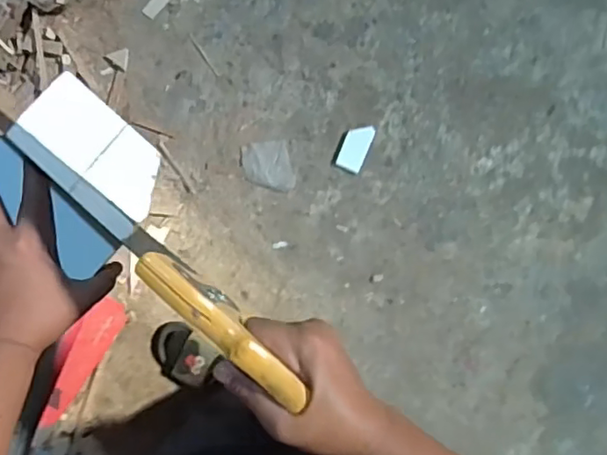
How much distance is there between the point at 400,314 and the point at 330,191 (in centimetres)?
28.9

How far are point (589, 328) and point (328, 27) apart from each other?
32.26 inches

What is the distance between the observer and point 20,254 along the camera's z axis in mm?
413

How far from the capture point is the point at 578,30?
1.265 meters

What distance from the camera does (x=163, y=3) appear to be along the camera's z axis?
1150mm

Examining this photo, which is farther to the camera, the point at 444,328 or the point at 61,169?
the point at 444,328

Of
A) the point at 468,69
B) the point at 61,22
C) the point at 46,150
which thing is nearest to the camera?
the point at 46,150

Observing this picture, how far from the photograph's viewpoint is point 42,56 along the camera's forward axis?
3.514ft

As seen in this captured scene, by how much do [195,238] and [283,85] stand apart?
1.189 ft

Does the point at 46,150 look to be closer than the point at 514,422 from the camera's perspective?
Yes

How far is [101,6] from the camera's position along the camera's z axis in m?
1.113

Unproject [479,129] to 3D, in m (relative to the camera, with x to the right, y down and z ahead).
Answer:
(0.361, -0.206, 1.244)

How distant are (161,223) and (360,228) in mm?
407

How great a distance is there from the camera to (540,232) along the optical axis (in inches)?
49.08

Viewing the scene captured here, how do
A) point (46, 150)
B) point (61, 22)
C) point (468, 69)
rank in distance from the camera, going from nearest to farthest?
point (46, 150)
point (61, 22)
point (468, 69)

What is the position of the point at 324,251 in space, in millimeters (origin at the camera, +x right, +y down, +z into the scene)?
(39, 47, 1201)

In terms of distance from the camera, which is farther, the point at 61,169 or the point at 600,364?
the point at 600,364

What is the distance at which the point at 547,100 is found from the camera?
1267mm

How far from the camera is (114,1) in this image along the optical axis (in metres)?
1.119

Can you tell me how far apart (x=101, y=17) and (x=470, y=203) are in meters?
0.841

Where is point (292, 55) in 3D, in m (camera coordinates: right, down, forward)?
(-0.024, -0.355, 1.187)

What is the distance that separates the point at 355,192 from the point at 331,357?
83.3 centimetres

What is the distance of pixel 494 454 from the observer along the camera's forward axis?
1260 millimetres
